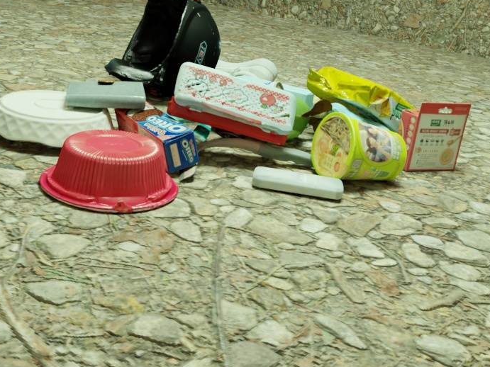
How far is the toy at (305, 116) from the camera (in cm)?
122.3
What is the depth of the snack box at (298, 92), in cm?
136.5
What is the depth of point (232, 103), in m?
1.008
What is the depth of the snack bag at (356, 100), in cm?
128.2
